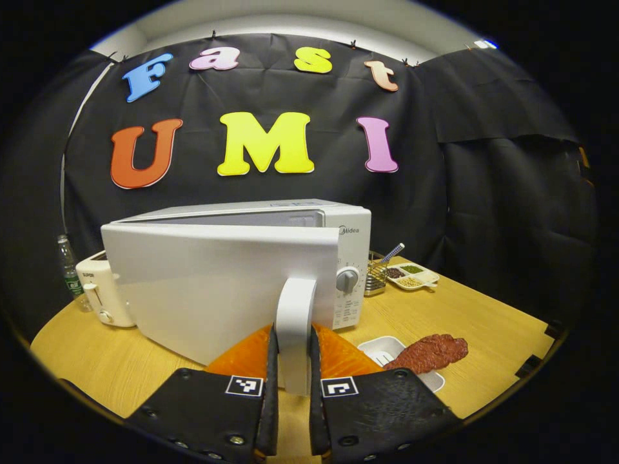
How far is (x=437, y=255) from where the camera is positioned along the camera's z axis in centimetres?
90.2

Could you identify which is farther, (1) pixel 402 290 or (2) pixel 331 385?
(1) pixel 402 290

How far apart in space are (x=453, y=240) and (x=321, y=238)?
99.9 centimetres

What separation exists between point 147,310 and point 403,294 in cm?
51.7

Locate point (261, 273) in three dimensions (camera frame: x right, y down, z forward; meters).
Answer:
(-0.030, 0.030, 0.125)

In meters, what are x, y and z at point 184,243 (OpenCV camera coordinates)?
(-0.089, 0.010, 0.128)

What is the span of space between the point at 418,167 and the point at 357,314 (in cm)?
81.6

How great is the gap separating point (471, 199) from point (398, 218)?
1.290 ft

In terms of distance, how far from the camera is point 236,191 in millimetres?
636

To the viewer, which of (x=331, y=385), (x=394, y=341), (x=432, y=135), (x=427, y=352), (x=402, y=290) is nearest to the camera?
(x=331, y=385)

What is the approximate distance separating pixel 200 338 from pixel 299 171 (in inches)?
25.35

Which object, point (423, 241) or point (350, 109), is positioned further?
point (423, 241)

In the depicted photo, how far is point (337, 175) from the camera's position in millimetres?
712

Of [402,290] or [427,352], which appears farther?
[402,290]

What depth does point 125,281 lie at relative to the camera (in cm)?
15.6

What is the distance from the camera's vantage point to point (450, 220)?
84.1 centimetres

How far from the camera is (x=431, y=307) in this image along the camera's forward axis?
385 mm

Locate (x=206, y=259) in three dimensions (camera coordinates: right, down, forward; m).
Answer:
(-0.070, 0.021, 0.128)

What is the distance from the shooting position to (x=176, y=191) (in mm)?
568

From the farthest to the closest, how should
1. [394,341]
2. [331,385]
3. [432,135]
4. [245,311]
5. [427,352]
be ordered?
[432,135] → [394,341] → [427,352] → [245,311] → [331,385]

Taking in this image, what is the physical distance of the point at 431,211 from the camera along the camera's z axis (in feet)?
2.774

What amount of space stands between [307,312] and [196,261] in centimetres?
8.7

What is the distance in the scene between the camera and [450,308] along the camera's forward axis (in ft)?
1.193
